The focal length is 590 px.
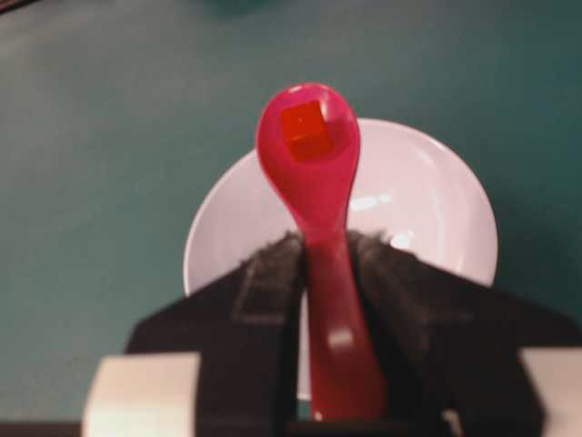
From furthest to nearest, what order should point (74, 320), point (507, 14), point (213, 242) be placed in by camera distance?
point (507, 14) > point (74, 320) > point (213, 242)

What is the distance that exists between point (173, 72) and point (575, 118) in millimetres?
308

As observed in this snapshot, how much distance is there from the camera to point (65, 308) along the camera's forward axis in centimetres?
39.2

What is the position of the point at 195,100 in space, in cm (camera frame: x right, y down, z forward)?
(-7.2, -10.0, 46.6)

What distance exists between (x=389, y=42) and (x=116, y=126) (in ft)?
0.73

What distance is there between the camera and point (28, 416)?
0.36 m

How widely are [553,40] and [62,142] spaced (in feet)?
1.24

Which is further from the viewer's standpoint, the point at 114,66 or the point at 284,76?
the point at 114,66

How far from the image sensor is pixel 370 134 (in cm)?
32.5

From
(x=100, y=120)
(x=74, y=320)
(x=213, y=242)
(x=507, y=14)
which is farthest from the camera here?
(x=100, y=120)

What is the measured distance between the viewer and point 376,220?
34.3 cm

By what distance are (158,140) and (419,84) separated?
0.20 m

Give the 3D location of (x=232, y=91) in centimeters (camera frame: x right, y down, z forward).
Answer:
(-4.3, -10.6, 46.0)

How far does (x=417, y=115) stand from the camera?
0.40 metres

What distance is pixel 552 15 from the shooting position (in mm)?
417

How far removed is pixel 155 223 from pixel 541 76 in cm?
27.8

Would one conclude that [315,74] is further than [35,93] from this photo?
No

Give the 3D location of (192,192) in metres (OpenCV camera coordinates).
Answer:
(-0.067, -0.024, 0.416)

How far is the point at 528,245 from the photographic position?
33.0 cm

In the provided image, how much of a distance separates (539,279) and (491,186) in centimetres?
6.7

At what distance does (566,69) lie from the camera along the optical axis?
38.8 cm

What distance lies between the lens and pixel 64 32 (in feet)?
1.87

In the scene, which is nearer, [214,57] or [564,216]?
[564,216]
